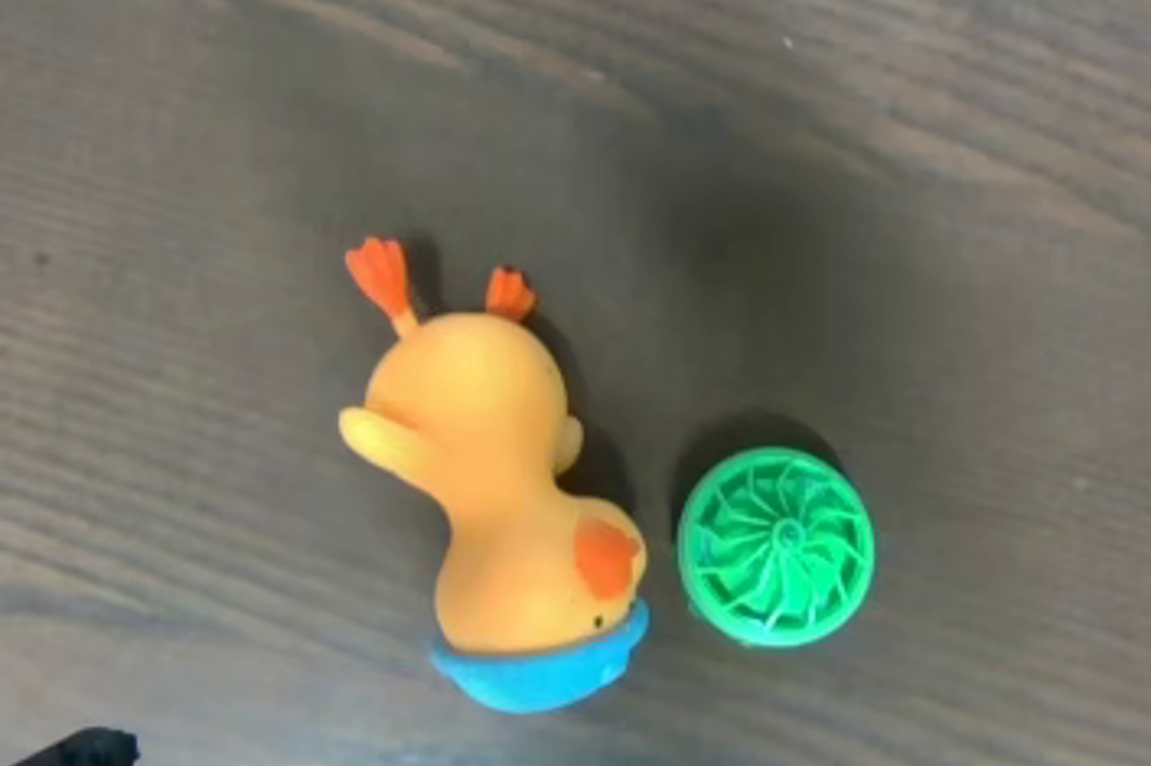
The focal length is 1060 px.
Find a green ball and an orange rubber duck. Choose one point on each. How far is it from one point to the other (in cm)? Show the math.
Green ball: pixel (774, 529), depth ≈ 27.2 cm
Orange rubber duck: pixel (464, 425), depth ≈ 25.7 cm
Offset in the image plane ≈ 8.1 cm
Depth offset = 27.2 − 25.7 = 1.5 cm
Distance = √(offset in the image plane² + depth offset²) = √(8.1² + 1.5²) = 8.2 cm
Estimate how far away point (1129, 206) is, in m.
0.338
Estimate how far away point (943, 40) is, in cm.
34.8
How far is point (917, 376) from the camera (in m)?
0.317
